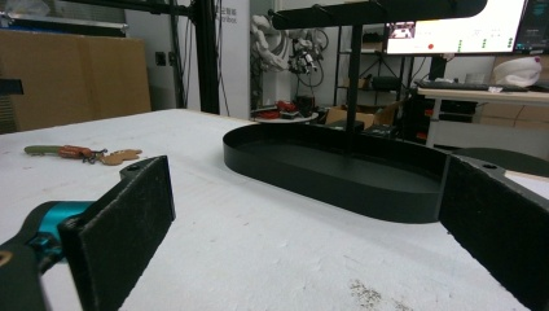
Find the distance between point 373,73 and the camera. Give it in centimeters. about 327.5 cm
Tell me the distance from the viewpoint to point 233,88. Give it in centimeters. about 252.7 cm
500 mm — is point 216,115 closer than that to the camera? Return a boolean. false
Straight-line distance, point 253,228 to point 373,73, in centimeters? about 341.9 cm
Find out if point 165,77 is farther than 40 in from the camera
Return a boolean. true
